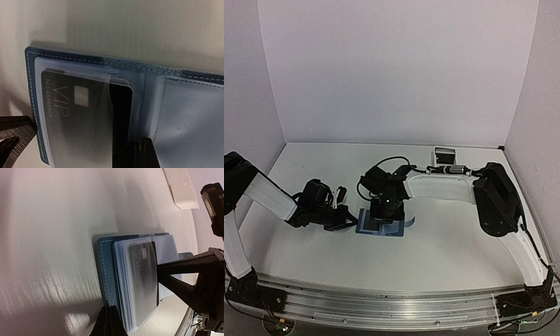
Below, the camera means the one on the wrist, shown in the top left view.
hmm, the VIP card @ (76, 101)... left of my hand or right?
Left
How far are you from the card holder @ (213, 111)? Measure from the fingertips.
~0.051 metres
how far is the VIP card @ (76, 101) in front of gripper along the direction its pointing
~0.008 metres
